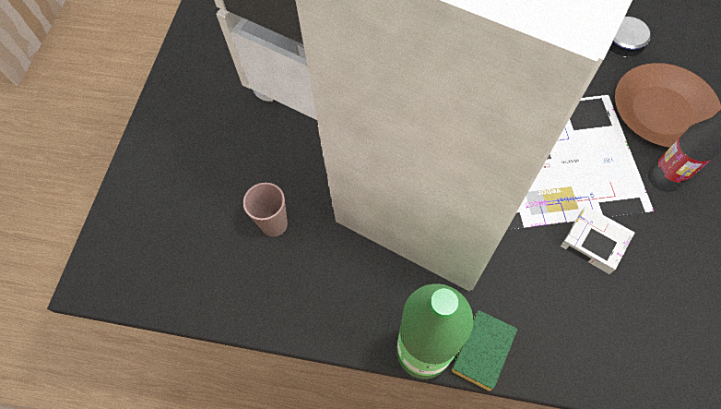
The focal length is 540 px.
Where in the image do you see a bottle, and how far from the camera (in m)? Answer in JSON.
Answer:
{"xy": [696, 147], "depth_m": 0.865}

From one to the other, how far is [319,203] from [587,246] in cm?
47.7

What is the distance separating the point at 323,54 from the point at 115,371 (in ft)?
4.274

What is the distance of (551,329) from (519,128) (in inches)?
20.23

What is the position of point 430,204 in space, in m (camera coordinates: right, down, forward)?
(0.093, 0.000, 0.719)

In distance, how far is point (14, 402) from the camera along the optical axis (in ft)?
4.835

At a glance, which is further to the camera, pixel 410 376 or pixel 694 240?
pixel 694 240

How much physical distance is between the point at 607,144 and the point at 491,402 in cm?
77.1

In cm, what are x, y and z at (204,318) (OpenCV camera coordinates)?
(-26.6, 19.3, 91.5)

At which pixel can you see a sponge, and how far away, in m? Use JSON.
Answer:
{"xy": [485, 351], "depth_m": 0.848}

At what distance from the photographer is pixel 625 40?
1096 millimetres

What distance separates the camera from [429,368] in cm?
76.1

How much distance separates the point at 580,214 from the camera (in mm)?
944

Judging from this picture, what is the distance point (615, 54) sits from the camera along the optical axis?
1.124 m

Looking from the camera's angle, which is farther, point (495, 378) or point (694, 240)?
point (694, 240)

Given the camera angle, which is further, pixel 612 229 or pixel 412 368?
pixel 612 229

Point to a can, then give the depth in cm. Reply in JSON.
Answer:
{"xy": [631, 38], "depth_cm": 109.7}

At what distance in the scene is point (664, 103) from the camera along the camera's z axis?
106.5 centimetres

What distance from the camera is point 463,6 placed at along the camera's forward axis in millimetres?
409

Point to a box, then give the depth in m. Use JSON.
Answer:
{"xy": [597, 239], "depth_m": 0.923}

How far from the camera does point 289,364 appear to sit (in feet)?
4.906
